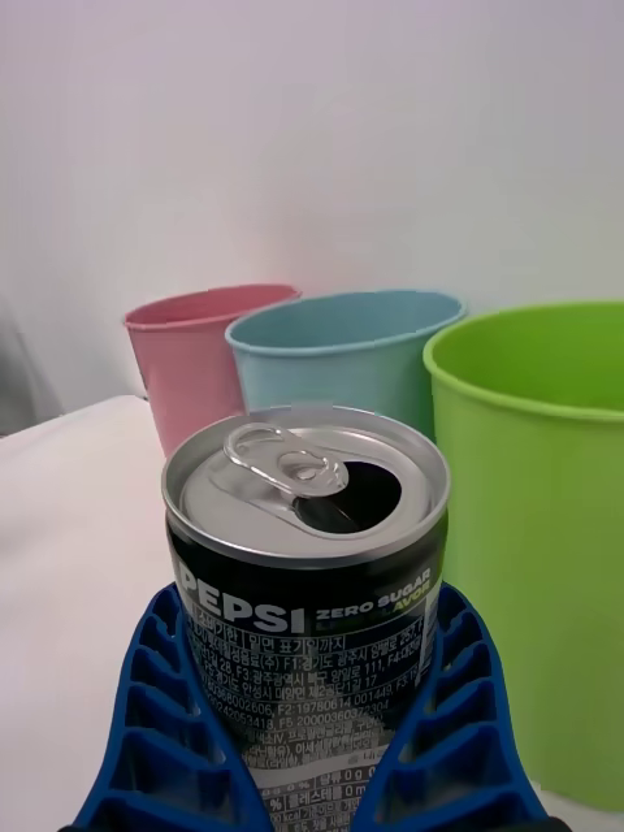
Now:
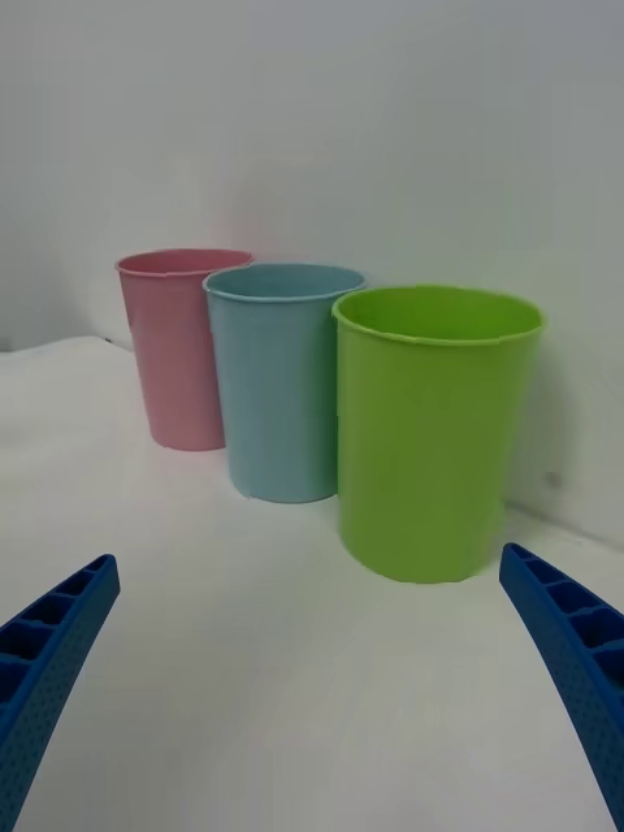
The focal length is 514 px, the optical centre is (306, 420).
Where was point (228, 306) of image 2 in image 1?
[258, 363]
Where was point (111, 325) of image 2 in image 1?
hidden
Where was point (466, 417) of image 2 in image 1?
out of view
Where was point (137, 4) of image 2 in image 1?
[142, 6]
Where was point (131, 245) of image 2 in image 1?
[162, 291]
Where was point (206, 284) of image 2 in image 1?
[229, 333]
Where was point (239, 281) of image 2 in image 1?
[280, 324]
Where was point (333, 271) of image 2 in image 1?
[408, 298]
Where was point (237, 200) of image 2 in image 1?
[274, 221]
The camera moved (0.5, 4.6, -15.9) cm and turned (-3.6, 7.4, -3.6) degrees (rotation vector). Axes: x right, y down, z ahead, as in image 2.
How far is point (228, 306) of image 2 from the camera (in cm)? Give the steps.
Match in image 1: (258, 363)
Lens distortion: small
Corrected for the turn = (258, 363) rotated by (3.6, -7.4, 3.6) degrees = (194, 323)
Parallax in x = 194 - 228 = -34 px
Pixels from centre = 194 - 306 = -112 px
Depth = (focal length * move right - pixels from centre * move ahead) / parallax = (514 * 0.5 - (-112) * (-15.9)) / (-34) = (257 - 1780.8) / (-34) = -1523.8 / (-34) = 44.8 cm
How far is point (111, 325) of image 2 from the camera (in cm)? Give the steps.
Match in image 1: hidden, so can't triangulate
Depth by eye: about 99.9 cm
